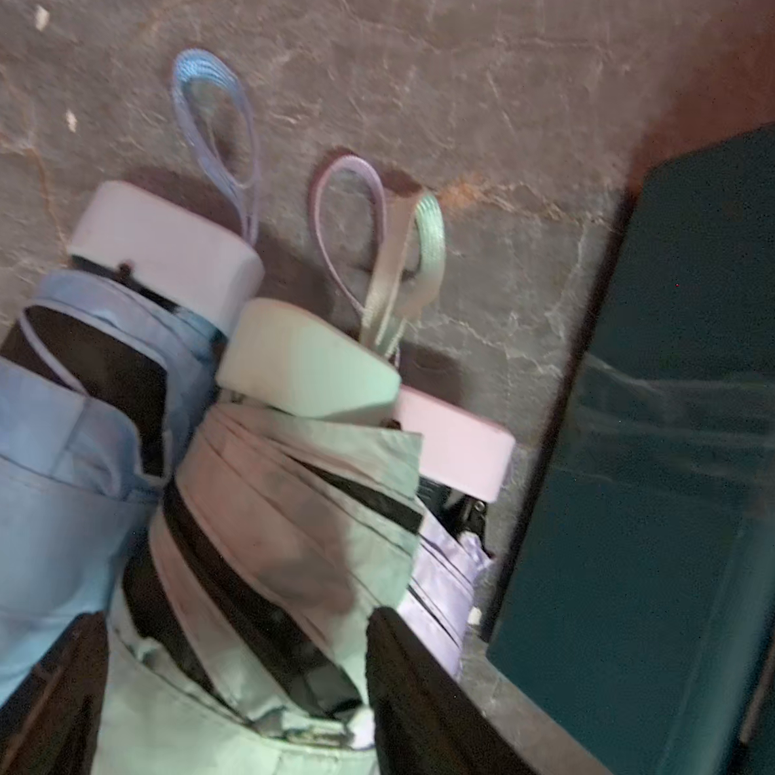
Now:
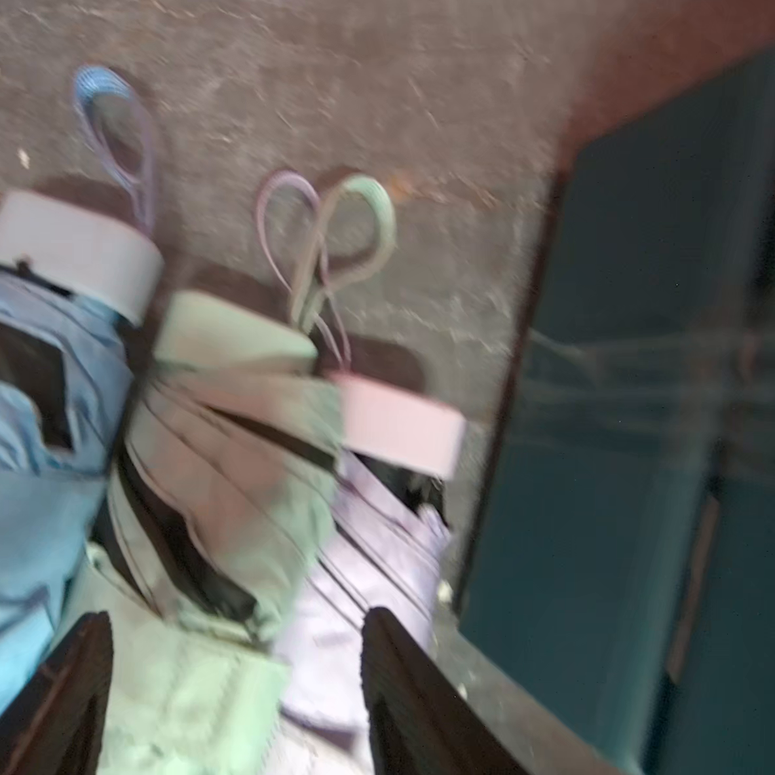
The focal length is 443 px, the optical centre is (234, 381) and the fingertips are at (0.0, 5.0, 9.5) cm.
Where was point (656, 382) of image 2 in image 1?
[738, 427]
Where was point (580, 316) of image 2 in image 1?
[650, 348]
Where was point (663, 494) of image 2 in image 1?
[745, 546]
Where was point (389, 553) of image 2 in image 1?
[425, 577]
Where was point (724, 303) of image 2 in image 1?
out of view
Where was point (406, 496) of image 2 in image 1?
[443, 516]
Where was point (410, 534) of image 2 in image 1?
[447, 558]
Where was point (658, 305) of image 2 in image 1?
[745, 347]
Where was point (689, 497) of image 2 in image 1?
out of view
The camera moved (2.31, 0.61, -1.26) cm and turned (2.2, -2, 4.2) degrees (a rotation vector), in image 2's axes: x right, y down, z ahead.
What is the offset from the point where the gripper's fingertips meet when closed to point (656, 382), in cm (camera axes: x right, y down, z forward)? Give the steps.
Match in image 1: (738, 427)
Lens distortion: small
Corrected for the turn = (738, 427) rotated by (-2.2, 2, -4.2) degrees = (779, 407)
Parallax in x = 779 - 656 = 123 px
Pixels from centre = 779 - 234 = 545 px
Depth = (focal length * move right - pixels from centre * move ahead) / parallax = (443 * 2.31 - 545 * (-1.26)) / 123 = (1023.33 - (-686.7)) / 123 = 1710.03 / 123 = 13.9 cm
Right of the camera = (x - centre x) * depth / focal length = (656 - 234) * 13.9 / 443 = 13.2 cm
Down from the camera = (y - centre y) * depth / focal length = (382 - 381) * 13.9 / 443 = 0.0 cm
From the fingertips = (right, down, depth) - fingertips = (13.2, 0.0, 13.9) - (0.0, 5.0, 9.5) = (13.2, -5.0, 4.4) cm
Would closing now pinch that exact spot? no
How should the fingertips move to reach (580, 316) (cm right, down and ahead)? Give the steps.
Match in image 1: (650, 348)
Lens distortion: small
Corrected for the turn = (650, 348) rotated by (-2.2, 2, -4.2) degrees = (675, 332)
Parallax in x = 675 - 580 = 95 px
Pixels from centre = 675 - 234 = 441 px
Depth = (focal length * move right - pixels from centre * move ahead) / parallax = (443 * 2.31 - 441 * (-1.26)) / 95 = (1023.33 - (-555.66)) / 95 = 1578.99 / 95 = 16.6 cm
Right of the camera = (x - centre x) * depth / focal length = (580 - 234) * 16.6 / 443 = 13.0 cm
Down from the camera = (y - centre y) * depth / focal length = (316 - 381) * 16.6 / 443 = -2.4 cm
From the fingertips = (right, down, depth) - fingertips = (13.0, -2.4, 16.6) - (0.0, 5.0, 9.5) = (13.0, -7.4, 7.1) cm
Would closing now pinch that exact spot? no
